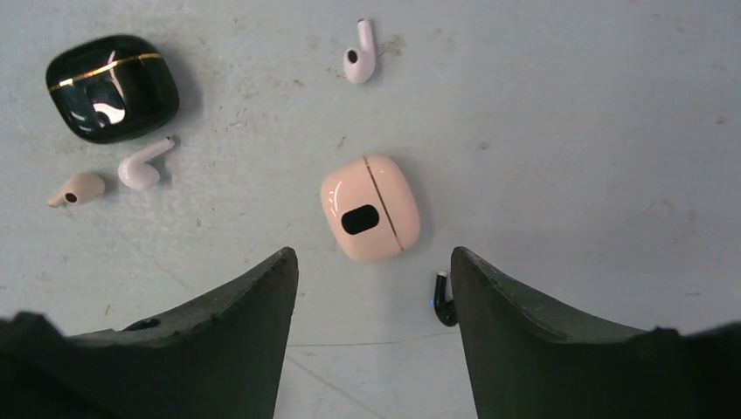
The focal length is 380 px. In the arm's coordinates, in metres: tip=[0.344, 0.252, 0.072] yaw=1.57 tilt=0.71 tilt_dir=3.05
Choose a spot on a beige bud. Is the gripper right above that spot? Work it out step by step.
Beige bud: at (78, 188)
Going straight down, the gripper lands at: (367, 232)
Error right in the image ≈ -0.143 m
Error up in the image ≈ 0.024 m
Image right, in the arm's axes = (cos(yaw), sin(yaw)) = (cos(1.57), sin(1.57)) = (0.001, 1.000)
Image up, in the arm's axes = (-sin(yaw), cos(yaw)) = (-1.000, 0.001)
Move = error right × image right + error up × image up = -0.143 × (0.001, 1.000) + 0.024 × (-1.000, 0.001) = (-0.024, -0.143) m
Goal = tip + move = (0.344, 0.252) + (-0.024, -0.143) = (0.320, 0.109) m
Length of the move = √((-0.024)² + (-0.143)²) = 0.145 m
Lined up (within 0.02 m)? 0.145 ≥ 0.02, so no
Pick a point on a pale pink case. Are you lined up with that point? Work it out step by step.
Pale pink case: at (369, 209)
Going straight down, the gripper lands at: (367, 232)
Error right in the image ≈ 0.001 m
Error up in the image ≈ 0.012 m
Image right, in the arm's axes = (cos(yaw), sin(yaw)) = (cos(1.57), sin(1.57)) = (0.001, 1.000)
Image up, in the arm's axes = (-sin(yaw), cos(yaw)) = (-1.000, 0.001)
Move = error right × image right + error up × image up = 0.001 × (0.001, 1.000) + 0.012 × (-1.000, 0.001) = (-0.012, 0.001) m
Goal = tip + move = (0.344, 0.252) + (-0.012, 0.001) = (0.332, 0.253) m
Length of the move = √((-0.012)² + 0.001²) = 0.012 m
Lined up (within 0.02 m)? 0.012 < 0.02, so yes
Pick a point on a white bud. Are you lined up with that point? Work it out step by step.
White bud: at (358, 55)
Going straight down, the gripper lands at: (367, 232)
Error right in the image ≈ -0.003 m
Error up in the image ≈ 0.085 m
Image right, in the arm's axes = (cos(yaw), sin(yaw)) = (cos(1.57), sin(1.57)) = (0.001, 1.000)
Image up, in the arm's axes = (-sin(yaw), cos(yaw)) = (-1.000, 0.001)
Move = error right × image right + error up × image up = -0.003 × (0.001, 1.000) + 0.085 × (-1.000, 0.001) = (-0.085, -0.003) m
Goal = tip + move = (0.344, 0.252) + (-0.085, -0.003) = (0.259, 0.249) m
Length of the move = √((-0.085)² + (-0.003)²) = 0.085 m
Lined up (within 0.02 m)? 0.085 ≥ 0.02, so no
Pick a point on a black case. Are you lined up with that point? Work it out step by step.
Black case: at (113, 88)
Going straight down, the gripper lands at: (367, 232)
Error right in the image ≈ -0.114 m
Error up in the image ≈ 0.070 m
Image right, in the arm's axes = (cos(yaw), sin(yaw)) = (cos(1.57), sin(1.57)) = (0.001, 1.000)
Image up, in the arm's axes = (-sin(yaw), cos(yaw)) = (-1.000, 0.001)
Move = error right × image right + error up × image up = -0.114 × (0.001, 1.000) + 0.070 × (-1.000, 0.001) = (-0.070, -0.114) m
Goal = tip + move = (0.344, 0.252) + (-0.070, -0.114) = (0.274, 0.138) m
Length of the move = √((-0.070)² + (-0.114)²) = 0.134 m
Lined up (within 0.02 m)? 0.134 ≥ 0.02, so no
